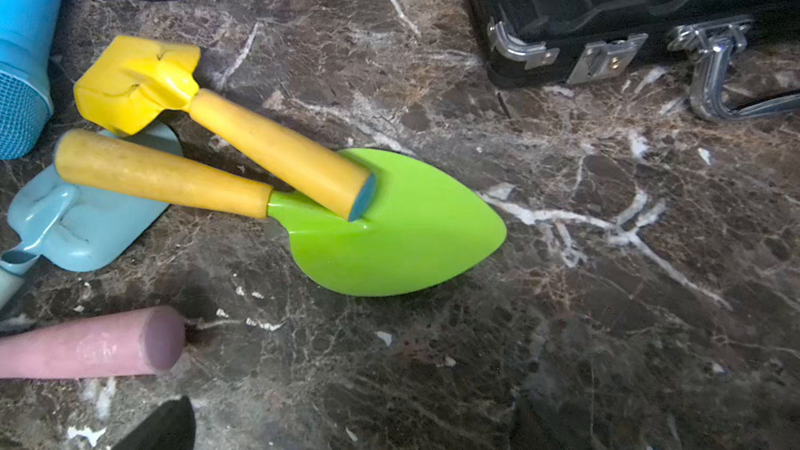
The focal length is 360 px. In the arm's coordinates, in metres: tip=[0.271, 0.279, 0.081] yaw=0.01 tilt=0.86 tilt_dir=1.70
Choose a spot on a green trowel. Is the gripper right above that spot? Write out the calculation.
Green trowel: pixel (395, 233)
Spot straight below the gripper: (371, 395)
Error right in the image: about 0.014 m
Error up in the image: about 0.068 m
Image right, in the arm's axes = (cos(yaw), sin(yaw)) = (cos(0.01), sin(0.01)) = (1.000, 0.010)
Image up, in the arm's axes = (-sin(yaw), cos(yaw)) = (-0.010, 1.000)
Move = error right * image right + error up * image up = 0.014 * (1.000, 0.010) + 0.068 * (-0.010, 1.000) = (0.013, 0.068) m
Goal = tip + move = (0.271, 0.279) + (0.013, 0.068) = (0.284, 0.347) m
Distance to move = sqrt(0.013^2 + 0.068^2) = 0.069 m
Lined up (within 0.02 m)? 0.069 >= 0.02, so no
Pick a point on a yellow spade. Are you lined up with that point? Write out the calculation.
Yellow spade: pixel (136, 84)
Spot straight below the gripper: (371, 395)
Error right in the image: about -0.122 m
Error up in the image: about 0.142 m
Image right, in the arm's axes = (cos(yaw), sin(yaw)) = (cos(0.01), sin(0.01)) = (1.000, 0.010)
Image up, in the arm's axes = (-sin(yaw), cos(yaw)) = (-0.010, 1.000)
Move = error right * image right + error up * image up = -0.122 * (1.000, 0.010) + 0.142 * (-0.010, 1.000) = (-0.123, 0.141) m
Goal = tip + move = (0.271, 0.279) + (-0.123, 0.141) = (0.148, 0.420) m
Distance to move = sqrt((-0.123)^2 + 0.141^2) = 0.187 m
Lined up (within 0.02 m)? 0.187 >= 0.02, so no
